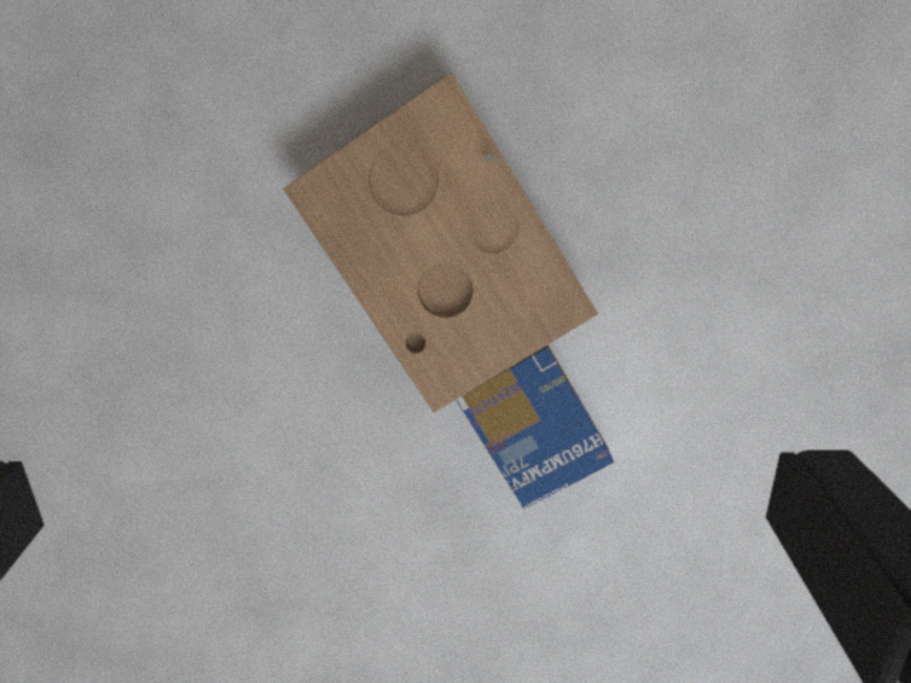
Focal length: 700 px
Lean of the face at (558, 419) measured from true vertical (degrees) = 90
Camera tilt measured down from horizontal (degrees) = 77
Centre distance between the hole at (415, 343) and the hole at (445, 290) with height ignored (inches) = 1.6
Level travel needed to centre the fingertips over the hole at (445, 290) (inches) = 1.2
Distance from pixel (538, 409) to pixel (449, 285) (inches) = 4.4
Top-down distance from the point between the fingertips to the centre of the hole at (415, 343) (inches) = 2.8
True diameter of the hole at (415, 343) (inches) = 0.5
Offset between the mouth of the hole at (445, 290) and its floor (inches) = 0.4
